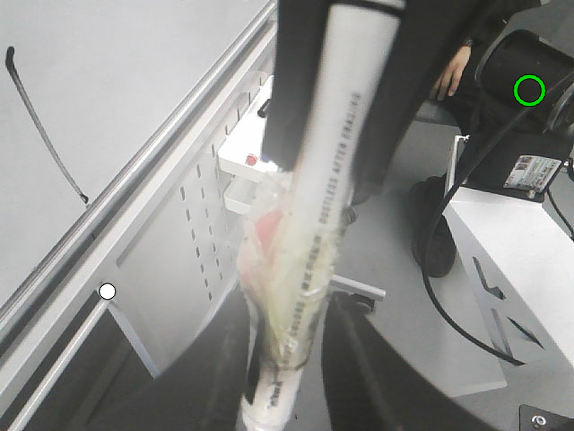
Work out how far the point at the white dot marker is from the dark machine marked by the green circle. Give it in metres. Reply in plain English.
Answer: distance from the point at the white dot marker to the dark machine marked by the green circle is roughly 0.431 meters
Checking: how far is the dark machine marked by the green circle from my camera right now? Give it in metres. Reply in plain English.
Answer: The dark machine marked by the green circle sits 0.401 meters from the camera.
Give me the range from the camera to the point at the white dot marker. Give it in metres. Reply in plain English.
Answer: The range from the camera to the point at the white dot marker is 0.422 meters.
